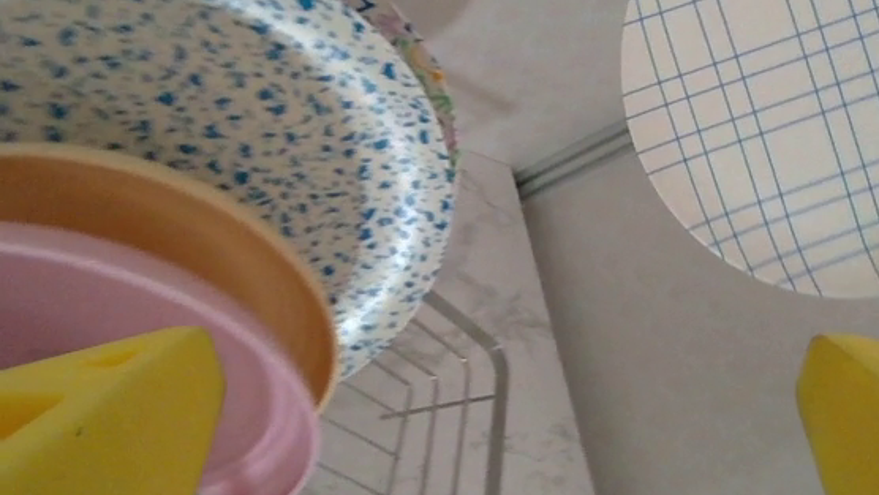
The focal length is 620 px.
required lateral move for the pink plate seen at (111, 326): left
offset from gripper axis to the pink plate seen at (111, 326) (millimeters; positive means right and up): [-147, -88]
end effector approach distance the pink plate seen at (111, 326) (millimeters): 97
